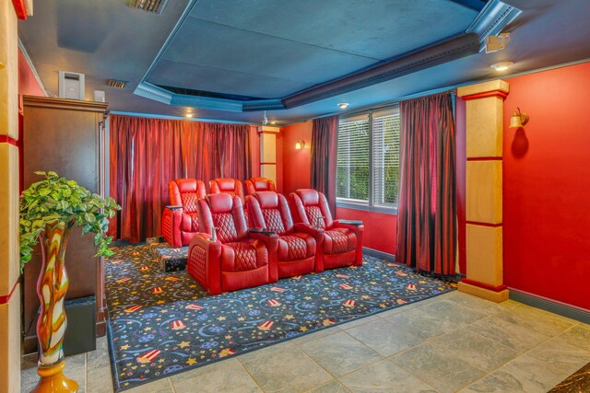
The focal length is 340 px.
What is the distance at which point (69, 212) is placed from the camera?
6.49ft

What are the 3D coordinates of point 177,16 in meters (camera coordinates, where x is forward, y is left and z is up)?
(2.42, 0.84, 1.29)

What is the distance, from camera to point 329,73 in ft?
14.1

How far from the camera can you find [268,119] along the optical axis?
7.03 m

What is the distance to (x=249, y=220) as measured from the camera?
471cm

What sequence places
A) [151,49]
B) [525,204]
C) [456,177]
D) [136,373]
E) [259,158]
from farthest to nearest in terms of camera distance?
[259,158], [456,177], [525,204], [151,49], [136,373]

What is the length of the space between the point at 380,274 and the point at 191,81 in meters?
3.65

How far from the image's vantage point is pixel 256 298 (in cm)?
368

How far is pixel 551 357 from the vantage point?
2.54 metres

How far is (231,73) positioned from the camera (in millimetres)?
4266

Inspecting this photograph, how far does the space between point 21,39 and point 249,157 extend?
4869mm

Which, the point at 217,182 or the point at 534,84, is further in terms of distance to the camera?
the point at 217,182

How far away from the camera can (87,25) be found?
257 cm

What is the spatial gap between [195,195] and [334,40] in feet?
13.1

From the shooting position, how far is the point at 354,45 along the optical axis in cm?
333

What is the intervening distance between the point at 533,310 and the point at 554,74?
2.37m

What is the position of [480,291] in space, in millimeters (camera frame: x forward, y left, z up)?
(3758, -2060, -1053)

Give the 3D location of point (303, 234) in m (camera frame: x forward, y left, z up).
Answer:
(4.76, -0.12, -0.53)

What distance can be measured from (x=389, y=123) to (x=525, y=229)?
2512 mm

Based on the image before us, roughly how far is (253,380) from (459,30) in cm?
329

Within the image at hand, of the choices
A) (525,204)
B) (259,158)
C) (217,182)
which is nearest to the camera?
(525,204)

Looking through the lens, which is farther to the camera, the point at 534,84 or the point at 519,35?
the point at 534,84

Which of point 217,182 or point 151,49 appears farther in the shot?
point 217,182
